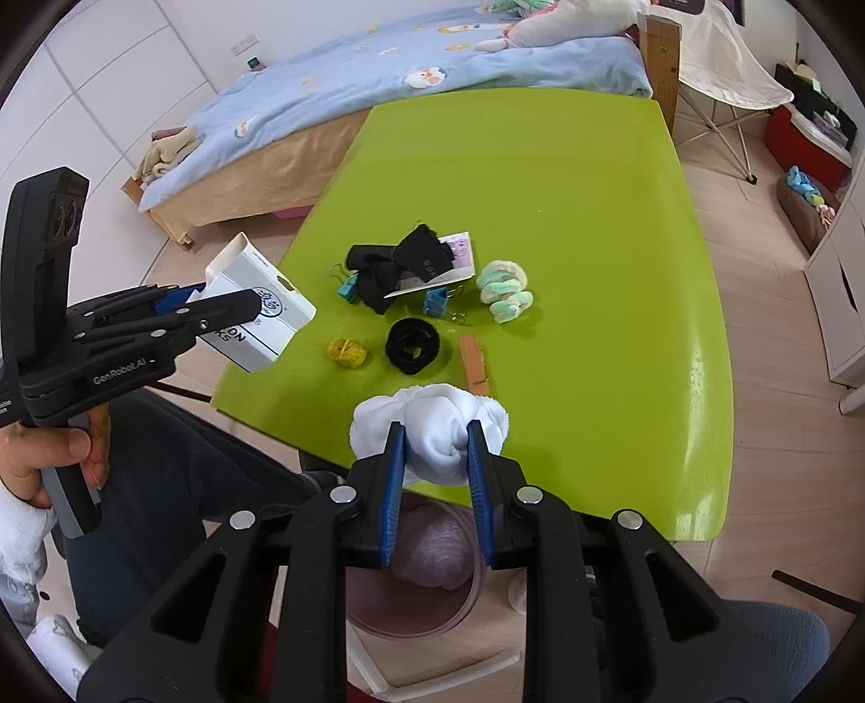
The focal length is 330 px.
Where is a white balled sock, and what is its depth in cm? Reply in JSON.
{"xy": [430, 425], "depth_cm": 11.3}
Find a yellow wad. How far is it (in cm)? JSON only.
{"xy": [346, 352], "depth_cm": 24.4}
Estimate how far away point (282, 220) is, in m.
1.10
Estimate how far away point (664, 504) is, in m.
0.15
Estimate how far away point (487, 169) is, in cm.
32.0
